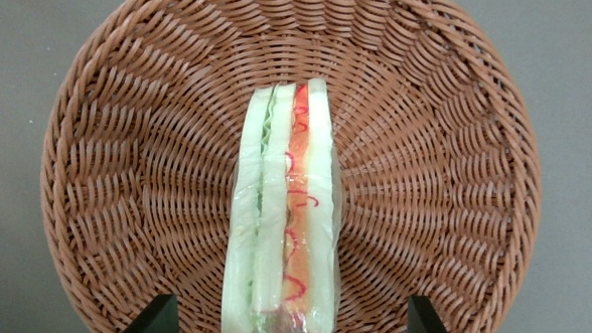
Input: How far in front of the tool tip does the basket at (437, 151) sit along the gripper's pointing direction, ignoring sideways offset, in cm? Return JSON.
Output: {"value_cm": 11.2}
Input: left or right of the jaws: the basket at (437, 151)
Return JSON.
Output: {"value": "right"}
